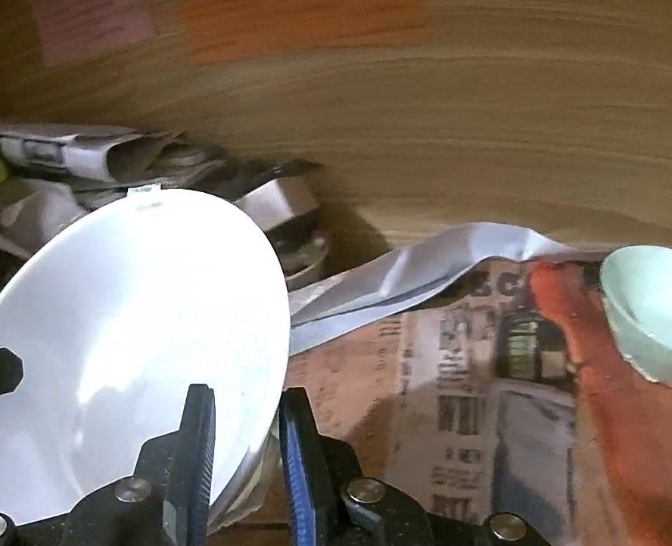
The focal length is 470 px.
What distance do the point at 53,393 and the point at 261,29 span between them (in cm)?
30.6

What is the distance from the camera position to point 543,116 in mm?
324

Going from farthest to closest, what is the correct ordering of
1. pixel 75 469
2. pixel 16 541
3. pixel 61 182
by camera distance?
pixel 61 182
pixel 75 469
pixel 16 541

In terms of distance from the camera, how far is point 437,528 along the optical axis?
76 millimetres

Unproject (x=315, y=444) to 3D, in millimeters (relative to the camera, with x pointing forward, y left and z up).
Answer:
(95, 3, -36)

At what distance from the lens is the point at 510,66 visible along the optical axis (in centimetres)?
30.9

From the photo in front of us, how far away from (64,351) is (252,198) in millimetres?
203

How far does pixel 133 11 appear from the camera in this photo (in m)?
0.339

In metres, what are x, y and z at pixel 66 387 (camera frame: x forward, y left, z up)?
(0.171, 0.113, -0.049)

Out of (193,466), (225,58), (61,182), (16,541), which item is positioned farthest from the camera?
(225,58)

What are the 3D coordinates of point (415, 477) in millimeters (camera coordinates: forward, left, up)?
(240, -48, -112)

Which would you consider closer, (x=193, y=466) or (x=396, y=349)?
(x=193, y=466)

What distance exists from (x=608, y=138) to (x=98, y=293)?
368mm

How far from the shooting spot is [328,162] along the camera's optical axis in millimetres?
392

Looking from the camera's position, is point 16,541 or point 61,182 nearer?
point 16,541

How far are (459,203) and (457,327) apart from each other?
106mm

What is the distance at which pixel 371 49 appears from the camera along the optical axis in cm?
32.8

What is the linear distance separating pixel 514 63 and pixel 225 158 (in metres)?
0.257

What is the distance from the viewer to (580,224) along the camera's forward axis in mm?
364

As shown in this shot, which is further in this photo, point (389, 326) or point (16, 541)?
point (389, 326)

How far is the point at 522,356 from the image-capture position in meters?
0.314

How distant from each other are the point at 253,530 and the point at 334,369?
131 mm

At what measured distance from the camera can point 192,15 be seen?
33.5 cm
